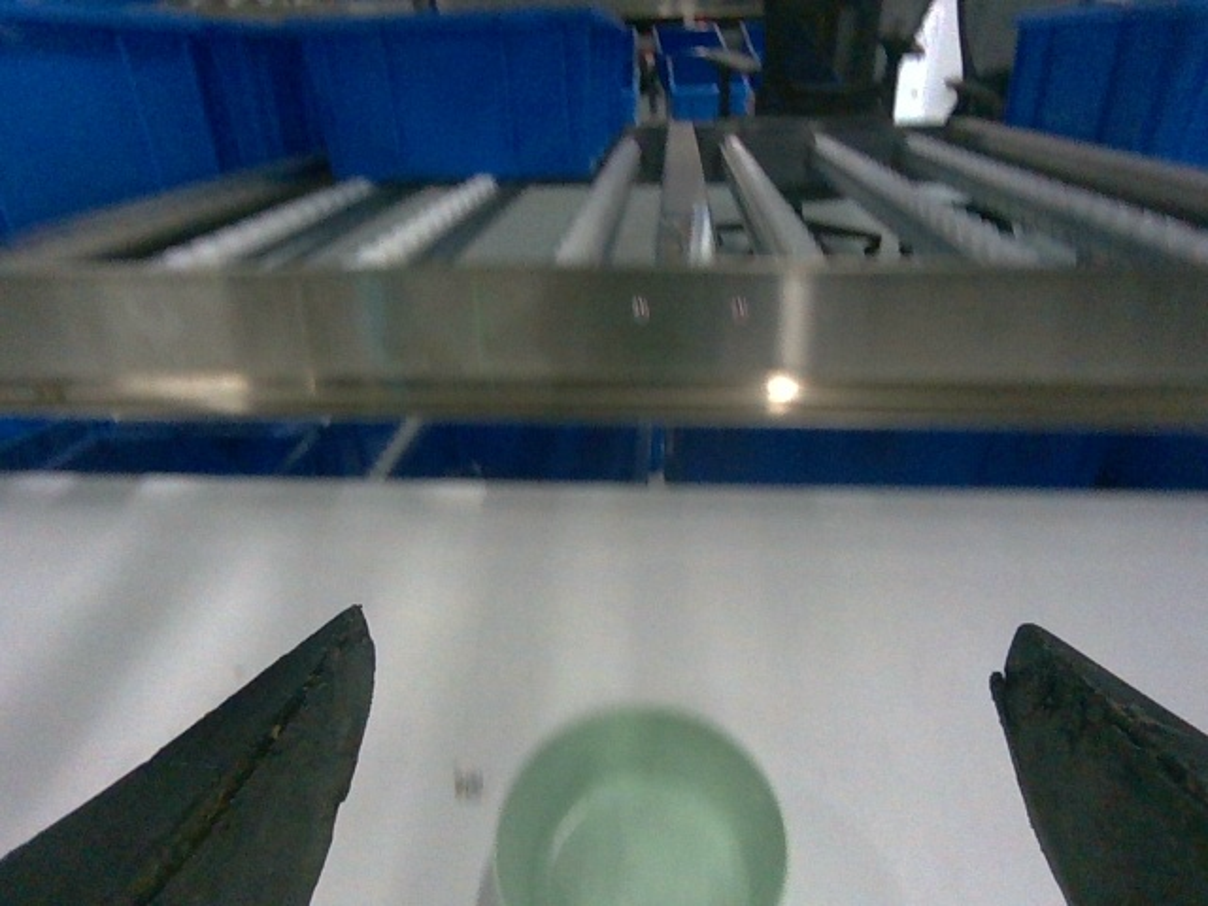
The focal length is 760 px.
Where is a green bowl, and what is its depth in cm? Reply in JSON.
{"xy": [640, 814], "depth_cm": 35.3}
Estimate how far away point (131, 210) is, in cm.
67.2
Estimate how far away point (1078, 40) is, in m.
1.023
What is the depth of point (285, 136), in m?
0.955
